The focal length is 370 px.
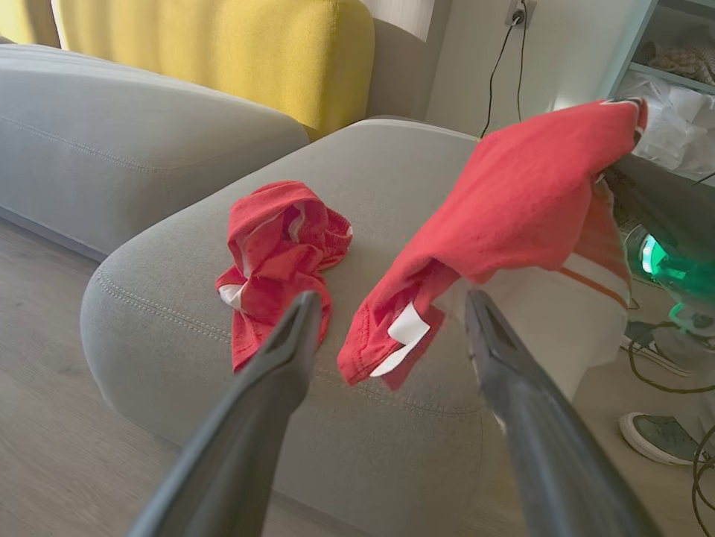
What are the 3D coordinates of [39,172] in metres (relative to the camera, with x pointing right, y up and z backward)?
(-0.627, 0.190, -0.772)

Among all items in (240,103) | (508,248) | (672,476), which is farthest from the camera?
(240,103)

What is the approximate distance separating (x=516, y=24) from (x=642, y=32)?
0.402m

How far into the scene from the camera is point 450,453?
1.221ft

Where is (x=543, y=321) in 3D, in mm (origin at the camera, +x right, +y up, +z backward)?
(94, -27, -176)

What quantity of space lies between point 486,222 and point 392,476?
1.139 ft

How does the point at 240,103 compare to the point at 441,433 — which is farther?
the point at 240,103

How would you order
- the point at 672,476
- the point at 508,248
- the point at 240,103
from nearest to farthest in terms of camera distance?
the point at 508,248, the point at 672,476, the point at 240,103

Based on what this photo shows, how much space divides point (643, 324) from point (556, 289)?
1.065m

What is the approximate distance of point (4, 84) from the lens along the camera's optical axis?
0.863 meters

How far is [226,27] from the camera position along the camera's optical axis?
106.7 centimetres

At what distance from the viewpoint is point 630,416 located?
0.736m

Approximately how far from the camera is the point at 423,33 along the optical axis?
113.0cm

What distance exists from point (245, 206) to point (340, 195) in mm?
264

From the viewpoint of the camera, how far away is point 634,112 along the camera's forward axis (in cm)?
14.0

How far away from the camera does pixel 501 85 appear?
128.9 cm

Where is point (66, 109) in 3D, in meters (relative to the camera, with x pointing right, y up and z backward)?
(-0.597, 0.328, -0.795)

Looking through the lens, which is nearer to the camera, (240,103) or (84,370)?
(84,370)

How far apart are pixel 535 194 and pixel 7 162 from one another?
105.3 cm

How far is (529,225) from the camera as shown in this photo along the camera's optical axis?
13.5 cm

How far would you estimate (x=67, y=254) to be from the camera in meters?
0.981

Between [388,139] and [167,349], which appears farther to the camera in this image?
[388,139]

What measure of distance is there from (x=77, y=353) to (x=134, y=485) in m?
0.311
